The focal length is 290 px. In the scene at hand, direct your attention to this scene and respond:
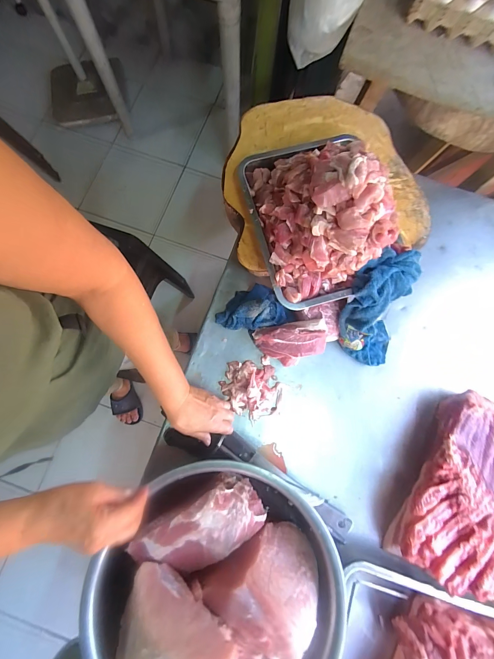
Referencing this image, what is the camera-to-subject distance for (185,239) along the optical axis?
1.310 meters

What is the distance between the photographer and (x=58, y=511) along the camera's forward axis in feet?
1.081

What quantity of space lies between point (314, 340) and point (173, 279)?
0.611m

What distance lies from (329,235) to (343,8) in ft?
1.699

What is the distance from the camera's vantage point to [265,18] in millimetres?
875

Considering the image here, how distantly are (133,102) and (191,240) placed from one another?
783mm

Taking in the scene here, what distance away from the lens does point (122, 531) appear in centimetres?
36.3

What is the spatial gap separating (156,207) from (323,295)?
3.914 ft

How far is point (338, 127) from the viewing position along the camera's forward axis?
587mm

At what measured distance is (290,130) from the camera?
0.579 metres

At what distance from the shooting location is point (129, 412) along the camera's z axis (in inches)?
46.09

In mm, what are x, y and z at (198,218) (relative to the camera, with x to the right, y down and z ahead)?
(-236, -536, 1329)

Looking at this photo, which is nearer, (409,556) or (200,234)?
(409,556)

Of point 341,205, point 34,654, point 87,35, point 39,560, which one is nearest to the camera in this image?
point 341,205

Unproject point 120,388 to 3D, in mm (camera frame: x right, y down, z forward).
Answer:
(-495, 217, 1103)

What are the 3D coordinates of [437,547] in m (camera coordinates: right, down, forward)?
(0.327, 0.372, 0.523)

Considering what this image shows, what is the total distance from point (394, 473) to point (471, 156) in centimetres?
131.7

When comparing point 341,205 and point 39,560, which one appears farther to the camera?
point 39,560

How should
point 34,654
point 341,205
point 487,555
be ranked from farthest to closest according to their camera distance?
point 34,654
point 487,555
point 341,205

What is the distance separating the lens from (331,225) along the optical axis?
428mm

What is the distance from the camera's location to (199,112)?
1429 mm

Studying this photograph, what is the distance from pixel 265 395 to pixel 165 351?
0.847 ft

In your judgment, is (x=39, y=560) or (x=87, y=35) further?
(x=39, y=560)
